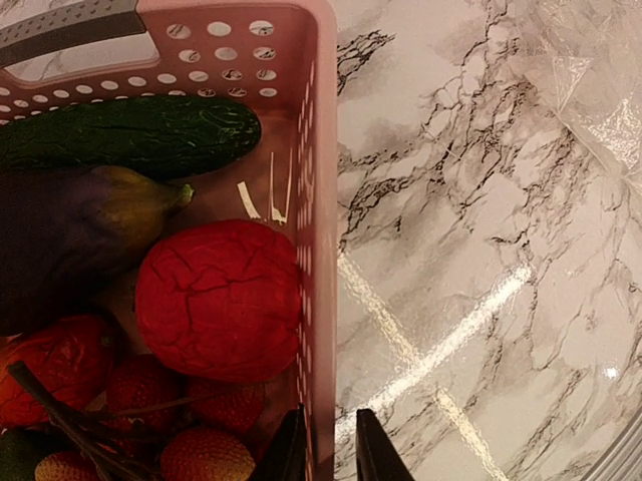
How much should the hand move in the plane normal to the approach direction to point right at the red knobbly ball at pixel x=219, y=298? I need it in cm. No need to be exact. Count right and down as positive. -4, -3
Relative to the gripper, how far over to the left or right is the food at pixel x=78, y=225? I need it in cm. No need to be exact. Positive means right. -9
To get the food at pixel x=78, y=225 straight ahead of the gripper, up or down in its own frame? up
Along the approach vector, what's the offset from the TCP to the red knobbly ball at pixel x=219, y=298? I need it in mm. 24
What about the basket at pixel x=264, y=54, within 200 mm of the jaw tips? Yes.
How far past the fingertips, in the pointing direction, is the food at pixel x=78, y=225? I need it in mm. 29
